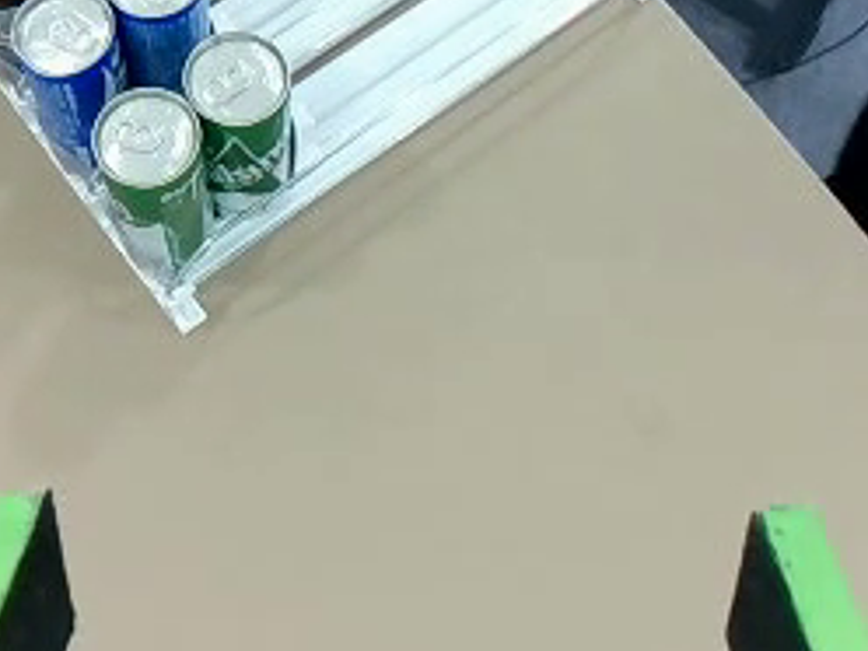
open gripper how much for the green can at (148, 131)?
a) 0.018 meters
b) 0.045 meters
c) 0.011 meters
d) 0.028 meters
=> b) 0.045 meters
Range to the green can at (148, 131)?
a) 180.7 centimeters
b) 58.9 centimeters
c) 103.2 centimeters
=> b) 58.9 centimeters
